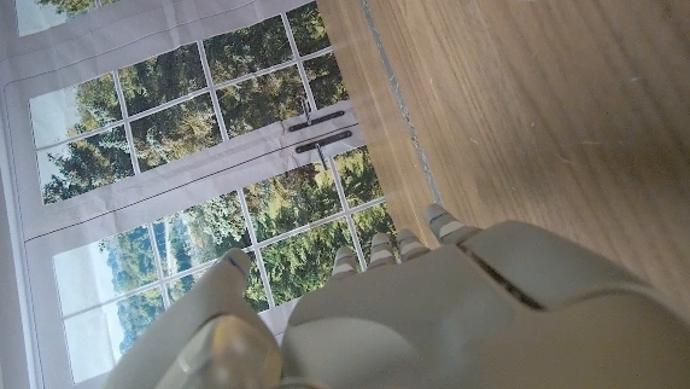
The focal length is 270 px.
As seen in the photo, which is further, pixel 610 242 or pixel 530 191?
pixel 530 191

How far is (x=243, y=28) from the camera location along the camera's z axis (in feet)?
1.968

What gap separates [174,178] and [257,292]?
282mm

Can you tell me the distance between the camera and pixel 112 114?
1.824ft

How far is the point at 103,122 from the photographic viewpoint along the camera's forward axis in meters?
0.552

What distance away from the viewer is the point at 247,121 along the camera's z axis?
1.852 ft

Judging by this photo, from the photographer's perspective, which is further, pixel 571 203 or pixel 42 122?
pixel 42 122

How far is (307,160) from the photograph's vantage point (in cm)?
56.2

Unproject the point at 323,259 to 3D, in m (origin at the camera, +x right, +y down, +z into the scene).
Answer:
(-0.045, 0.121, 0.543)

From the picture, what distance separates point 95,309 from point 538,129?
73.1cm

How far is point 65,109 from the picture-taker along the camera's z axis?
21.71 inches

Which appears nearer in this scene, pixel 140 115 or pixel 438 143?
pixel 438 143

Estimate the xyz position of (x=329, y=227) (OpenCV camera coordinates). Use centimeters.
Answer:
(-3.3, 6.3, 55.3)

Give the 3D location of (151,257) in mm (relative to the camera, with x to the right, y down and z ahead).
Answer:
(-395, 119, 519)

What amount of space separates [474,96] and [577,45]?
0.235 feet

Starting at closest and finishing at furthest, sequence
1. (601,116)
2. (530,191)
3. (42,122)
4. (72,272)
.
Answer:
(601,116), (530,191), (72,272), (42,122)

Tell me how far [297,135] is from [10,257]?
0.624 meters

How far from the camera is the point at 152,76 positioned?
571 millimetres

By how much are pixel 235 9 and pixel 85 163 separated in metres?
0.455

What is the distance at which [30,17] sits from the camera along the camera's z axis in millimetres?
575

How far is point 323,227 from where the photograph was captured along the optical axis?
55.1 cm

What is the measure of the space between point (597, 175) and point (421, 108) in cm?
16.5

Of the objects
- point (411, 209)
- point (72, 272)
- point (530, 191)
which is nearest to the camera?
point (530, 191)
